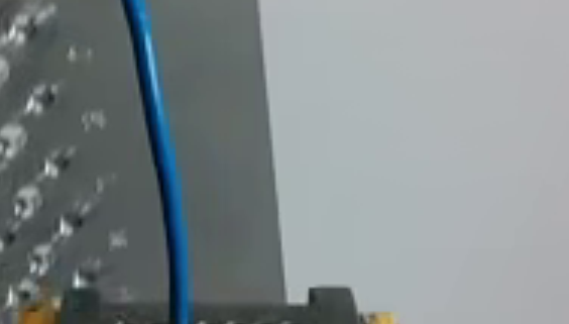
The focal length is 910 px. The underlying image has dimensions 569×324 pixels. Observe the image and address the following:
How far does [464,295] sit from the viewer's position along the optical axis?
1.131 m

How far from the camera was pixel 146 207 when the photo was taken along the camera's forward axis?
26.1 centimetres

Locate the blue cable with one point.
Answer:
[149, 86]

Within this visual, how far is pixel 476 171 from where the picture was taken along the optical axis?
0.917m

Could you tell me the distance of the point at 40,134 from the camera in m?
0.241

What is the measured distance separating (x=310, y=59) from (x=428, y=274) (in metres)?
0.406

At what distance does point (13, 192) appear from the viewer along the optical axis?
24.6 centimetres

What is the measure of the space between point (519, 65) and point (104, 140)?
0.666 m

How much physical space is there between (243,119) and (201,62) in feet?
0.072

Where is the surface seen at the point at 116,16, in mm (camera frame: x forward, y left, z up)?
(233, 43, 37)

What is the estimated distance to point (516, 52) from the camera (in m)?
0.836

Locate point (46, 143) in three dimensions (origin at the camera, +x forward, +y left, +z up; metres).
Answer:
(0.242, 0.064, 0.005)

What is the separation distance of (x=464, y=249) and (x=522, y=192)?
94 mm

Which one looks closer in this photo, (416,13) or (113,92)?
(113,92)

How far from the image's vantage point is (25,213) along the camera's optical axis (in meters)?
0.249

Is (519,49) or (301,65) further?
(519,49)

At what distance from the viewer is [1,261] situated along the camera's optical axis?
254 millimetres

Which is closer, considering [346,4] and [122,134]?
[122,134]
